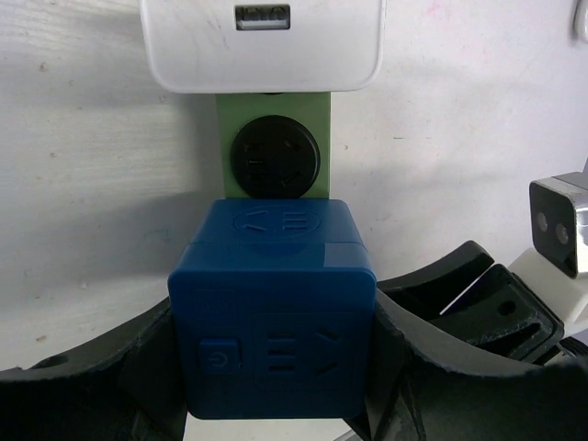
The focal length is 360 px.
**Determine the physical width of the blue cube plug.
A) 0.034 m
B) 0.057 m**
B)

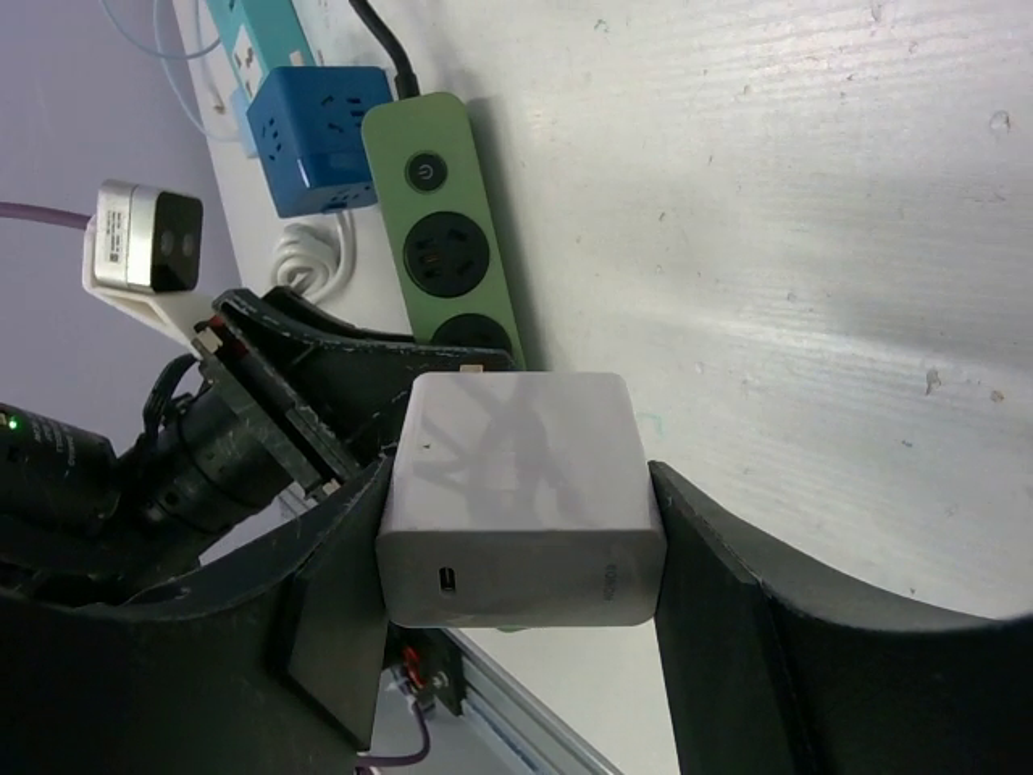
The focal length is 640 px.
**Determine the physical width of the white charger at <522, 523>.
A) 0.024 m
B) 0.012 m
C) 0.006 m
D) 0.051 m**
D)

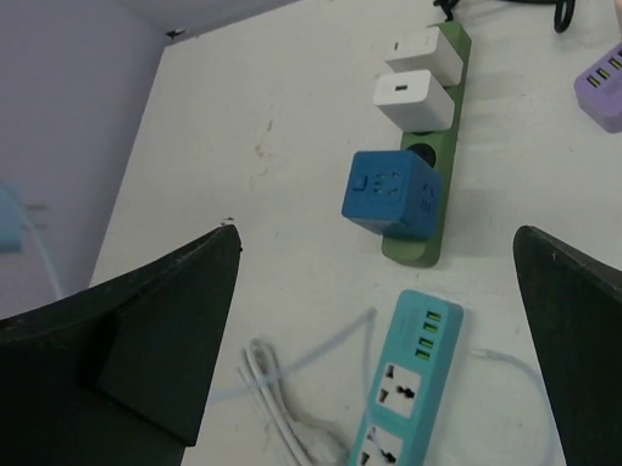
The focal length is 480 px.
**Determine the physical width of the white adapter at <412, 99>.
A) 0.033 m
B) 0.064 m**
B)

